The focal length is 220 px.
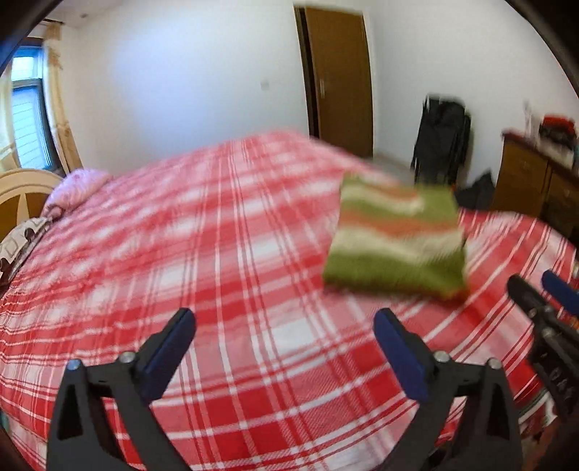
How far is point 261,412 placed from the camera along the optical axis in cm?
16.5

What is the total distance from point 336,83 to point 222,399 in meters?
2.690

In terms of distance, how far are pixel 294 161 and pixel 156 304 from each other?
0.623 m

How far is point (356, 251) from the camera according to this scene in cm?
26.4

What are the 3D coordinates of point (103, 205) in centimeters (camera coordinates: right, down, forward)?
(-82.1, -19.0, 75.2)

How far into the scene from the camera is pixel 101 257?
415 millimetres

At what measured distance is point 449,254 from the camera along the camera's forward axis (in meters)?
0.225

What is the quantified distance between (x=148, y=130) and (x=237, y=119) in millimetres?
949

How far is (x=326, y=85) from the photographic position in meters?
1.895

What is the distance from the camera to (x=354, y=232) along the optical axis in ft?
0.931

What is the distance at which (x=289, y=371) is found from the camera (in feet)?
0.650

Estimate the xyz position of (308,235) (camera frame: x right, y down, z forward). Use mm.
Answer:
(43, -20, 378)

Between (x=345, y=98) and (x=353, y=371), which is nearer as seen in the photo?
(x=353, y=371)

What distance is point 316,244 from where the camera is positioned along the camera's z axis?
0.355 meters

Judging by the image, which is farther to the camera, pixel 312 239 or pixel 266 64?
pixel 266 64

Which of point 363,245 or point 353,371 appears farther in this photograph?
point 363,245

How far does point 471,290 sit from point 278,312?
0.273m

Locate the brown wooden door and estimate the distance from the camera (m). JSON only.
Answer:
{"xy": [338, 79], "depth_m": 1.884}
